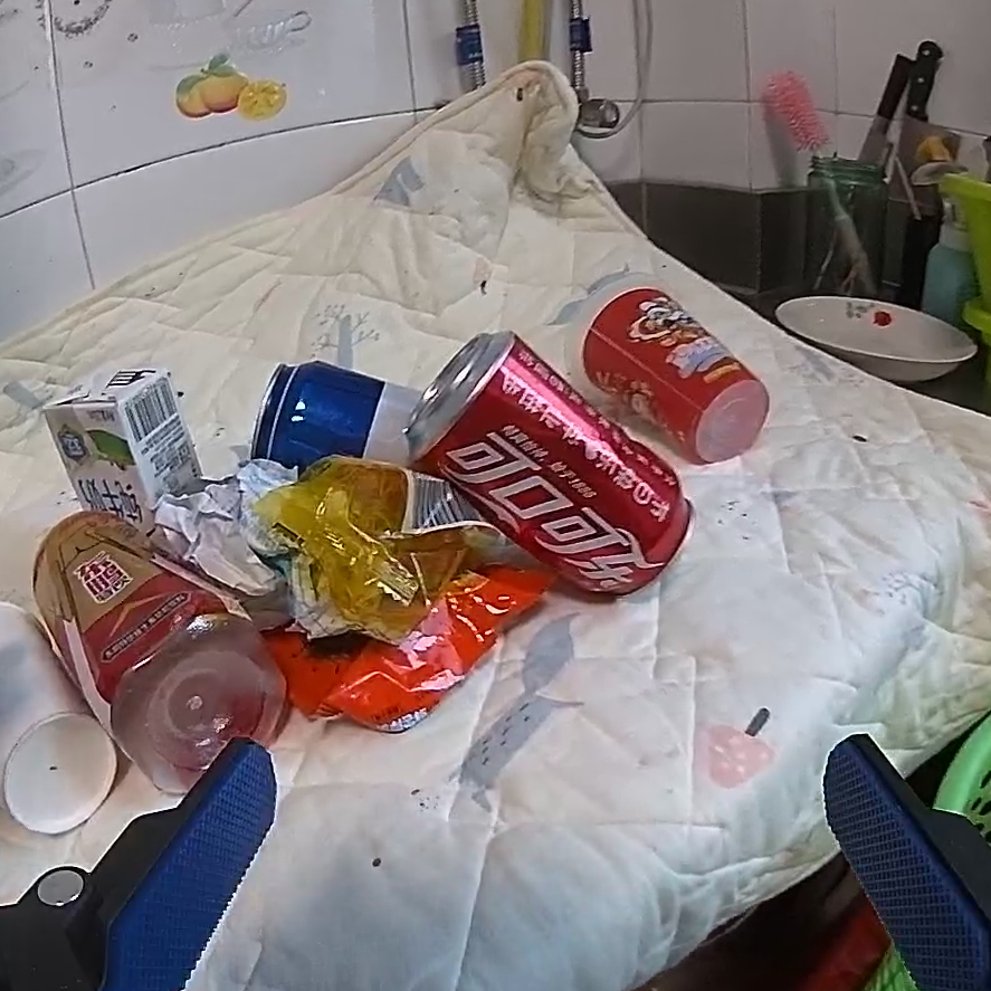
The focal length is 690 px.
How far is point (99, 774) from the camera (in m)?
0.21
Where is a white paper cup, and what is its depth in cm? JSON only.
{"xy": [22, 730], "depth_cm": 17.7}
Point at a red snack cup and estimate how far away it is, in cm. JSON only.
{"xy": [670, 372], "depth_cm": 37.4}
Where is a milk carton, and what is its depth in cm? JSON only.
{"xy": [123, 450], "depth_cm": 27.6}
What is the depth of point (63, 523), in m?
0.27
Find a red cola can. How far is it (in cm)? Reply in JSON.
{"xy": [548, 473], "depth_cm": 25.2}
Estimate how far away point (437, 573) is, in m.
0.23
